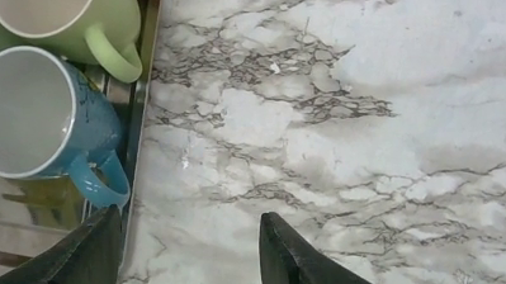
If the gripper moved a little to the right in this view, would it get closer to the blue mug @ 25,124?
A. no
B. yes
A.
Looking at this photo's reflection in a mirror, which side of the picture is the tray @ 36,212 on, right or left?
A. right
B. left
A.
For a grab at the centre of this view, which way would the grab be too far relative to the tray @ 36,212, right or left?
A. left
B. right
B.
